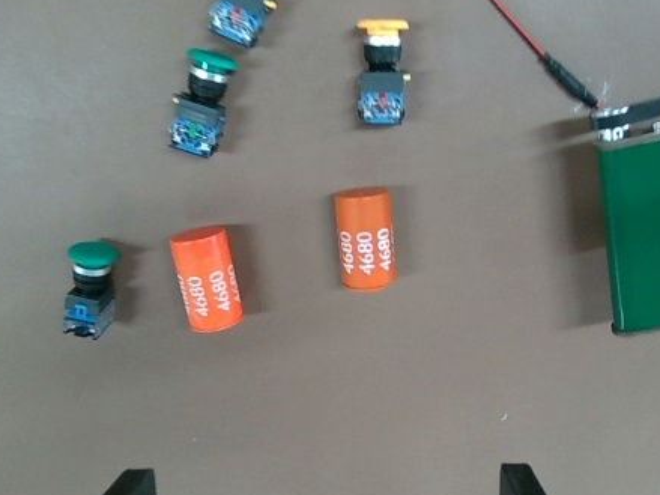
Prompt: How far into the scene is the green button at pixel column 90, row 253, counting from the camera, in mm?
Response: 480 mm or so.

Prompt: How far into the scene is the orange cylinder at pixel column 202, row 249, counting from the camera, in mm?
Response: 470 mm or so.

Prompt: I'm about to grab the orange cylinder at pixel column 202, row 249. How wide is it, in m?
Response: Close to 0.04 m.

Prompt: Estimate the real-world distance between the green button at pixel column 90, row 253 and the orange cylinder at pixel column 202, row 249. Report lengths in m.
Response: Roughly 0.10 m.

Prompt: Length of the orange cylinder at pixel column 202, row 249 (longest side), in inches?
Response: Approximately 3 in.

